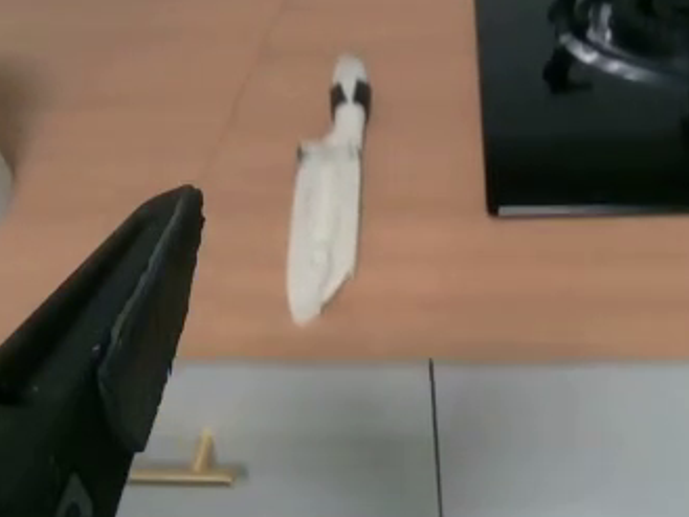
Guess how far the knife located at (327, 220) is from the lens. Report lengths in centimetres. 43.5
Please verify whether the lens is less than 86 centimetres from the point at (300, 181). yes
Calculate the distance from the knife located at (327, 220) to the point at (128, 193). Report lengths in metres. 0.164
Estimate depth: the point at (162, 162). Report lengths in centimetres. 52.6
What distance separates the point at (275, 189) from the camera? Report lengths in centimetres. 48.2
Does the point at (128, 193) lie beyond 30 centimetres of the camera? yes
